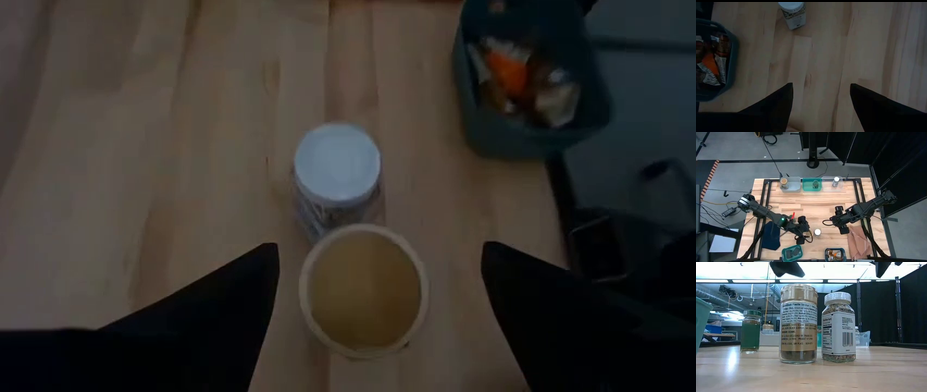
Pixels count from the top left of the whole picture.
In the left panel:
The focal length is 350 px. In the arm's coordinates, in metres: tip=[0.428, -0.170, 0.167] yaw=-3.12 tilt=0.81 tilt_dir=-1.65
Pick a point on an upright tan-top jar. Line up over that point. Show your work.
Upright tan-top jar: at (362, 289)
Where the gripper would land: (361, 295)
Offset right in the image ≈ 0.000 m
Offset up in the image ≈ 0.003 m
Image right, in the arm's axes = (cos(yaw), sin(yaw)) = (cos(-3.12), sin(-3.12)) = (-1.000, -0.022)
Image up, in the arm's axes = (-sin(yaw), cos(yaw)) = (0.022, -1.000)
Move = offset right × image right + offset up × image up = 0.000 × (-1.000, -0.022) + 0.003 × (0.022, -1.000) = (0.000, -0.003) m
Target = tip + move = (0.428, -0.170) + (0.000, -0.003) = (0.428, -0.173) m
Length of the move = √(0.000² + (-0.003)²) = 0.003 m
Lined up before the move (within 0.02 m)? 0.003 < 0.02, so yes
